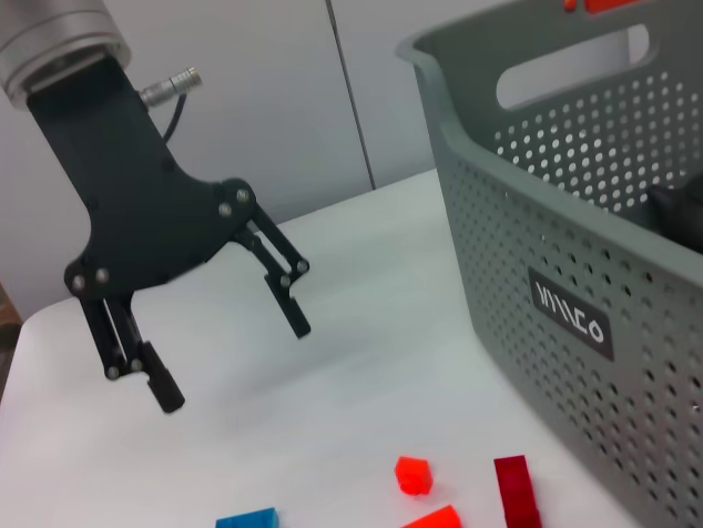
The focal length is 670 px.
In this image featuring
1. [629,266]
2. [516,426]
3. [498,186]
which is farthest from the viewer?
[516,426]

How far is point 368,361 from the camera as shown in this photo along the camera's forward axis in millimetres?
451

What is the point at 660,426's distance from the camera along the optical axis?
24.3cm

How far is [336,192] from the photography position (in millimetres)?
719

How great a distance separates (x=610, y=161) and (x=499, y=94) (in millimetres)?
293

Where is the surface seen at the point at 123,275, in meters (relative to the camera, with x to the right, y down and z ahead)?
(-0.107, 0.006, 0.319)

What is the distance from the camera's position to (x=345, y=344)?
47.5 cm

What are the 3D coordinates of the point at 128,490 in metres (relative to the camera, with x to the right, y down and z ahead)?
(-0.132, 0.135, 0.403)

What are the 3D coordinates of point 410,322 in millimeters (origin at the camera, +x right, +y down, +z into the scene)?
(42, 42, 478)

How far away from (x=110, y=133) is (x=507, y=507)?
0.25 m

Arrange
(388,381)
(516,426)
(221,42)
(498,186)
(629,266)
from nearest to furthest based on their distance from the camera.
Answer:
(629,266)
(498,186)
(516,426)
(388,381)
(221,42)

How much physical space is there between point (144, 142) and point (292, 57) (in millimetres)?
362

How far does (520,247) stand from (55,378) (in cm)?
40.0

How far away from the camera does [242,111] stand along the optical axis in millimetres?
657

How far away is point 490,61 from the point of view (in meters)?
0.40

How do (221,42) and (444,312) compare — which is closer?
(444,312)

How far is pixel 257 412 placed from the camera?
43.4cm

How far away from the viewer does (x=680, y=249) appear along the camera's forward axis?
200 mm

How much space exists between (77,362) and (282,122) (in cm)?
29.5

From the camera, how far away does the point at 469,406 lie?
1.280 feet

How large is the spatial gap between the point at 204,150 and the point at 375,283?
0.795 feet

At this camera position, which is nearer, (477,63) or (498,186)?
(498,186)

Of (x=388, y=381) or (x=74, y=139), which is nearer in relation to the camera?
(x=74, y=139)
